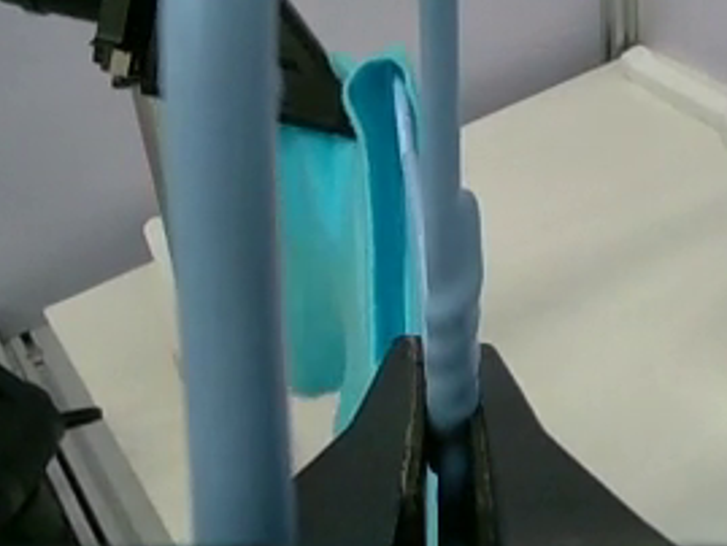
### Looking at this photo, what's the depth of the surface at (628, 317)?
The surface at (628, 317) appears at a camera distance of 82.6 centimetres.

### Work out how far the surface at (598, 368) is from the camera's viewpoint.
Measured from the camera, the surface at (598, 368) is 78.8 centimetres away.

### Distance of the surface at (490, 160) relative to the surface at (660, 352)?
The surface at (490, 160) lies at a distance from the surface at (660, 352) of about 31.5 centimetres.

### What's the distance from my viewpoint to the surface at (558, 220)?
The surface at (558, 220) lies at roughly 94.1 centimetres from the camera.

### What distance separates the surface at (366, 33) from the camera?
The photo places the surface at (366, 33) at a depth of 102.8 centimetres.

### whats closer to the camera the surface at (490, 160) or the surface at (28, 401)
In the comparison between the surface at (490, 160) and the surface at (28, 401), the closer to the camera is the surface at (28, 401).

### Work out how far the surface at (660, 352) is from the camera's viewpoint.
Looking through the camera, the surface at (660, 352) is about 79.0 centimetres away.

